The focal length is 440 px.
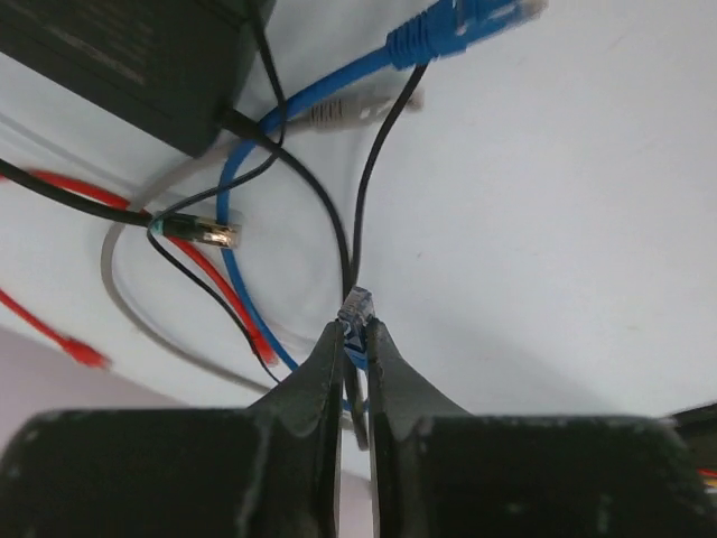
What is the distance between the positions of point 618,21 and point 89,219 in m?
0.276

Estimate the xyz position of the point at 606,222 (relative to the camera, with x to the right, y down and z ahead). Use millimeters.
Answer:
(111, -19, 193)

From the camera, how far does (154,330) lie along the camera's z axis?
0.341m

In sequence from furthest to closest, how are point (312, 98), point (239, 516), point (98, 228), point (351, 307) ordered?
point (98, 228) → point (312, 98) → point (351, 307) → point (239, 516)

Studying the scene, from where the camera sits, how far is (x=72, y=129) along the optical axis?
0.697 ft

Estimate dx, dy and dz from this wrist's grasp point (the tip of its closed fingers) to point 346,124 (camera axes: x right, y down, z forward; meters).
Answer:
(-0.002, -0.074, 0.029)

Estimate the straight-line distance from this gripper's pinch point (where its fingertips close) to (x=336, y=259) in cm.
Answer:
9.7

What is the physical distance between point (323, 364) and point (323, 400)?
0.067ft

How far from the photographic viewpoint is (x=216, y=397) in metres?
0.415

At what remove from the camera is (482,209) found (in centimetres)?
20.1

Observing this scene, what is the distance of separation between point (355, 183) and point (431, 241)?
50 mm

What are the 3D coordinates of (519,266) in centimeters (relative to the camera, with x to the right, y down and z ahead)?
(8.3, 0.1, 22.2)

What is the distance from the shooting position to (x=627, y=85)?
151mm

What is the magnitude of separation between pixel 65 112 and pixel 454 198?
185 mm

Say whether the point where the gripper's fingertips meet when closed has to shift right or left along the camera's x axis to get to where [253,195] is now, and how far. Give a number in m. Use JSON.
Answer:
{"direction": "left", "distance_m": 0.050}

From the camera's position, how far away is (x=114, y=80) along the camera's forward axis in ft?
0.499

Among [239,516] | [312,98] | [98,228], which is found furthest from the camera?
[98,228]

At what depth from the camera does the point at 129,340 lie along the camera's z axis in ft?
1.194

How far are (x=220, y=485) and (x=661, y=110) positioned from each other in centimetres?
18.6

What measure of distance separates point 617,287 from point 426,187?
11.4 centimetres

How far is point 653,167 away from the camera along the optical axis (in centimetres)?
17.1

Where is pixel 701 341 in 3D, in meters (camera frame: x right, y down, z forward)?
(0.190, 0.043, 0.236)

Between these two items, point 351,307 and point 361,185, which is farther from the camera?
point 361,185

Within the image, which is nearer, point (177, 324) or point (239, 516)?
point (239, 516)

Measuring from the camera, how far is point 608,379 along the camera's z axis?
0.908 ft

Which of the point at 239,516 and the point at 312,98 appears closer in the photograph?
the point at 239,516

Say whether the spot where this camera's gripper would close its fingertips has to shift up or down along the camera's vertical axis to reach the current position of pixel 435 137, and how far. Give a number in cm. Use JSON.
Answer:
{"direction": "up", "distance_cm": 7.0}
